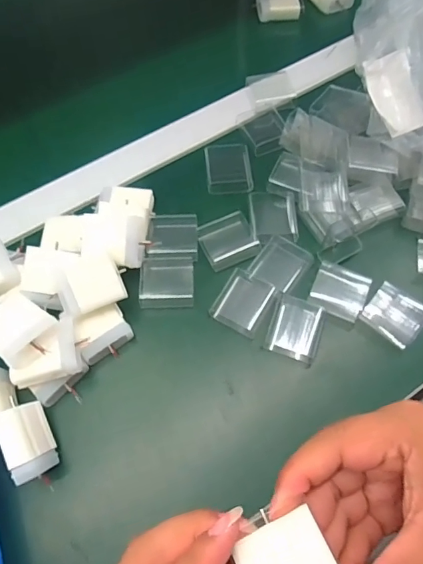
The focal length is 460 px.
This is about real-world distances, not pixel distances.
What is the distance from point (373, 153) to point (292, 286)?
0.171 metres

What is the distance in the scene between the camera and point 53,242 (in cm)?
37.8

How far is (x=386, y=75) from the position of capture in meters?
0.394

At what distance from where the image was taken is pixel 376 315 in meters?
0.377

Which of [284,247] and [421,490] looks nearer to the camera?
[421,490]

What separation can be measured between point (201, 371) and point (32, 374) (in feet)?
0.407

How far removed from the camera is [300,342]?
368 millimetres

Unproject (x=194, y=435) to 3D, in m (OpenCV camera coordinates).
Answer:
(-0.013, 0.116, 0.345)

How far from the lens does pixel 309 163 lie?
411mm

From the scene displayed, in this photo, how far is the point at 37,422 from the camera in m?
0.323

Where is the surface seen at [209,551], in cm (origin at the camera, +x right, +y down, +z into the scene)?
(-0.1, 11.1, 19.1)

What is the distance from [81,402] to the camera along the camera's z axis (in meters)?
0.348

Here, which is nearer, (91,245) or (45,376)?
(45,376)

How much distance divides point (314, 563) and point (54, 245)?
0.952ft

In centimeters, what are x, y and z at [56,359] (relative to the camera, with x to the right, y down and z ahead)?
(-11.1, 5.5, 32.8)

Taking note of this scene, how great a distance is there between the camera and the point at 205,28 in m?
0.781

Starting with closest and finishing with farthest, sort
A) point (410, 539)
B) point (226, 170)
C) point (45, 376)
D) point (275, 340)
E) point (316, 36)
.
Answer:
point (410, 539) < point (45, 376) < point (275, 340) < point (226, 170) < point (316, 36)

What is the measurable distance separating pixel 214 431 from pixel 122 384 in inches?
3.14

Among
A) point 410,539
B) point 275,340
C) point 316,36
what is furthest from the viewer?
point 316,36

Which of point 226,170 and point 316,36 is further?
point 316,36

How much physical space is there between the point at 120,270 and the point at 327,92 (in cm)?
27.4

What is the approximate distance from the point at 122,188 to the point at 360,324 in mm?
239

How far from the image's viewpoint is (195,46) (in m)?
0.798
